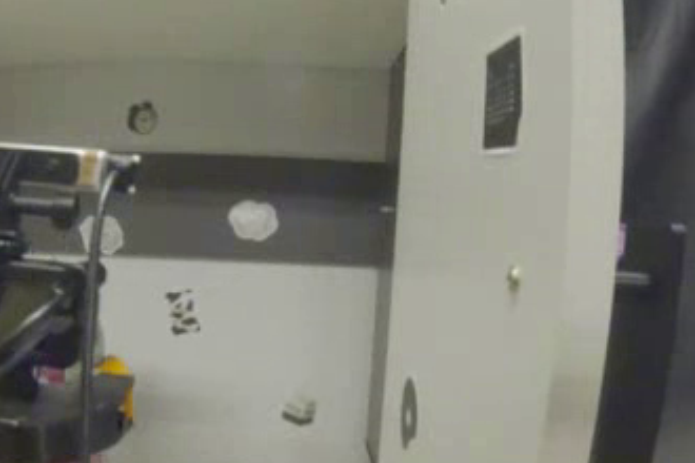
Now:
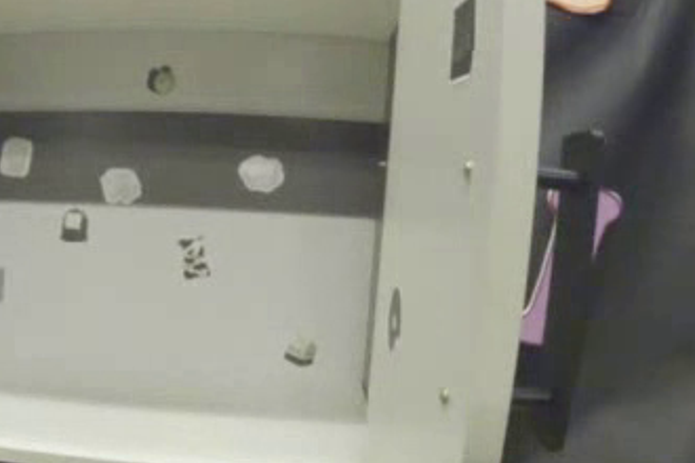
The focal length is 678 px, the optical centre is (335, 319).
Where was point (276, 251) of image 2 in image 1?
[271, 303]
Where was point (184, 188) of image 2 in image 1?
[169, 237]
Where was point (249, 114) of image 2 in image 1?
[239, 154]
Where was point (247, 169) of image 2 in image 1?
[237, 215]
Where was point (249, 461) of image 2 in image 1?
out of view
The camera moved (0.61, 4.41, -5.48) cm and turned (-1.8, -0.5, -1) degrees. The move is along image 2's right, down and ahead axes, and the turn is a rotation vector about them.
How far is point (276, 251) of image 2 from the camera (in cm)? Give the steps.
In image 1: (271, 303)
Lens distortion: too large to triangulate
Estimated depth: about 75.4 cm
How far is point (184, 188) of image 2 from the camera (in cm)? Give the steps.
In image 1: (169, 237)
Lens distortion: too large to triangulate
Estimated depth: about 73.2 cm
